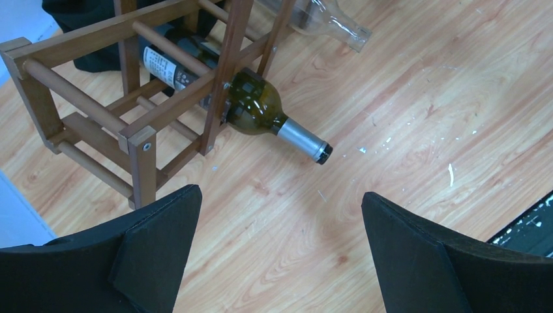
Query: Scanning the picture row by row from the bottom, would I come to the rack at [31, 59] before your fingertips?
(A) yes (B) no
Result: B
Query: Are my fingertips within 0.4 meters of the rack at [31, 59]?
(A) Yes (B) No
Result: A
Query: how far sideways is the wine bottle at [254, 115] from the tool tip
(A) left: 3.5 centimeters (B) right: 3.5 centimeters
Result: A
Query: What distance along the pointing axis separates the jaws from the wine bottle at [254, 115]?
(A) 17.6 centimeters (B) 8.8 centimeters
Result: A
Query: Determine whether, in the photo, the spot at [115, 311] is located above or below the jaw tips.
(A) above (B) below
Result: B
